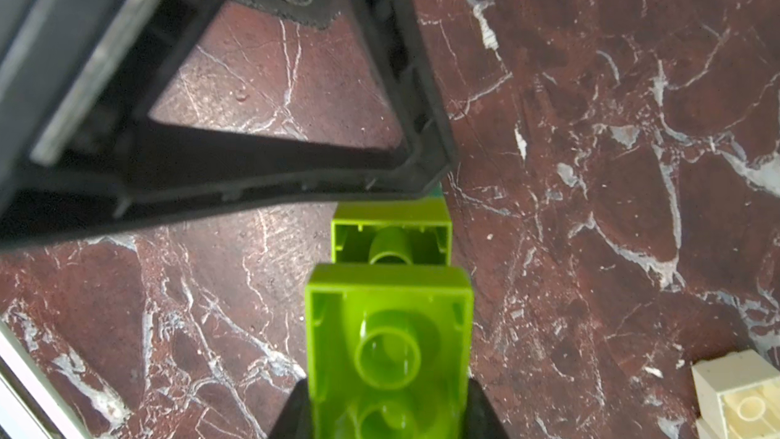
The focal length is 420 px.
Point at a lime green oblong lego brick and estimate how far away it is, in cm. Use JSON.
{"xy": [388, 316], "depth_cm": 8.0}
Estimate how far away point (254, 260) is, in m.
0.223
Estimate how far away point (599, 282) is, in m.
0.218
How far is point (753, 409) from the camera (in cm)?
20.5
